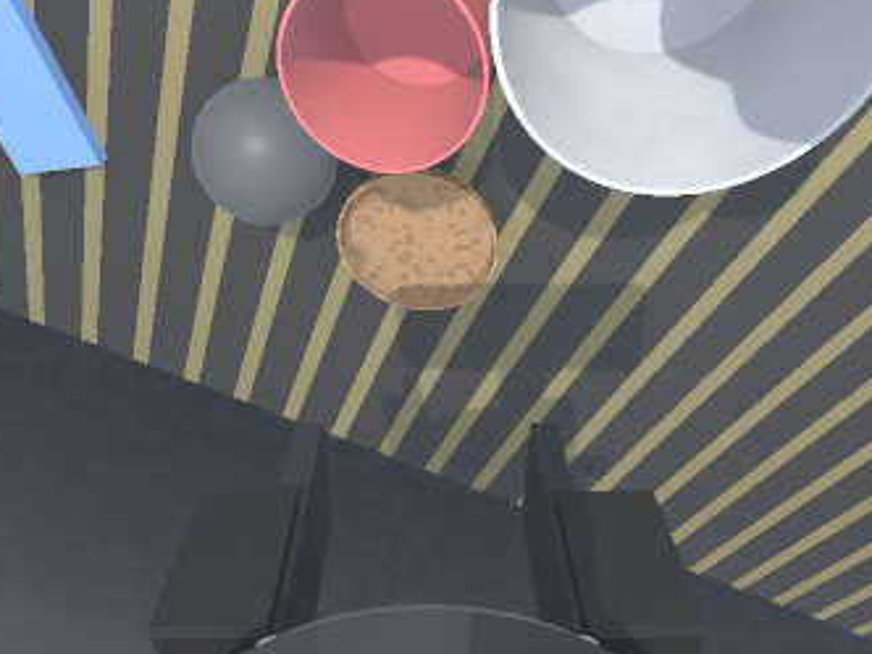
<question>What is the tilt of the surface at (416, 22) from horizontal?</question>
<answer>Approximately 0°</answer>
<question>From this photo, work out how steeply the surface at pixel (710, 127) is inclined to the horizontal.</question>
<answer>Approximately 87°</answer>
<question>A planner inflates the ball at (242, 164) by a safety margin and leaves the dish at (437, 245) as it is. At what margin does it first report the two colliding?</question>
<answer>Approximately 0.01 m</answer>
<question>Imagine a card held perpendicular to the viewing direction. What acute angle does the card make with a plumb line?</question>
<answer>Approximately 48°</answer>
